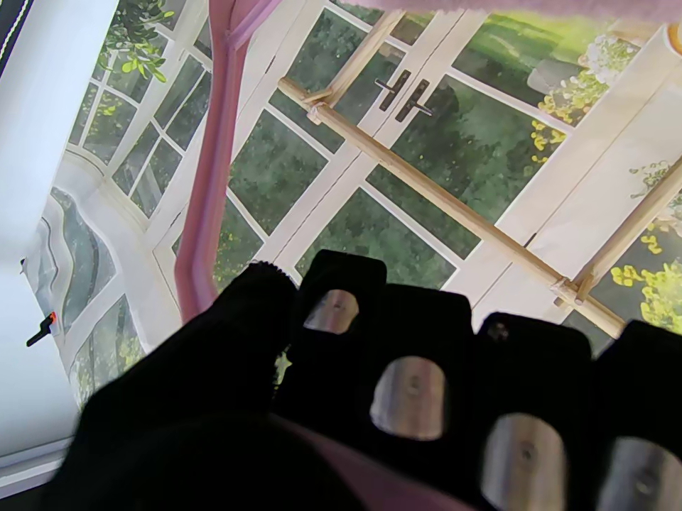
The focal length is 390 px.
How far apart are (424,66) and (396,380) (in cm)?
63.2

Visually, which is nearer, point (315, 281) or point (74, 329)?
point (315, 281)

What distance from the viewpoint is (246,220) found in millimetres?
755

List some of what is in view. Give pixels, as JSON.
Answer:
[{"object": "rail", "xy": [432, 199]}, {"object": "pink bar", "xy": [212, 157]}]

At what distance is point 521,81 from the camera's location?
51.5 cm

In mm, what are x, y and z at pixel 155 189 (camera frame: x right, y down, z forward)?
(-409, -147, 893)

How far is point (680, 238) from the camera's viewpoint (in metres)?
0.395

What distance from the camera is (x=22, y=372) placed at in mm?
1390

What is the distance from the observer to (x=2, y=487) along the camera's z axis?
1528 mm

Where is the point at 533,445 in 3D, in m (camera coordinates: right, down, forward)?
(0.037, 0.036, 0.071)

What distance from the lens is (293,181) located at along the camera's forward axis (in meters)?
0.717

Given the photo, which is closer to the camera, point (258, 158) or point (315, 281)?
point (315, 281)

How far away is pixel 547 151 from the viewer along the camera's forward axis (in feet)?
1.567

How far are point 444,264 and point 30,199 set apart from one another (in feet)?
3.783

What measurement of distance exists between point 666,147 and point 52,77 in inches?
49.04

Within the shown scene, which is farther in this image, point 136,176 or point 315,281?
point 136,176

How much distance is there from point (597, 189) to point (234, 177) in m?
0.636

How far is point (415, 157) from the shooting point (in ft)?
1.924
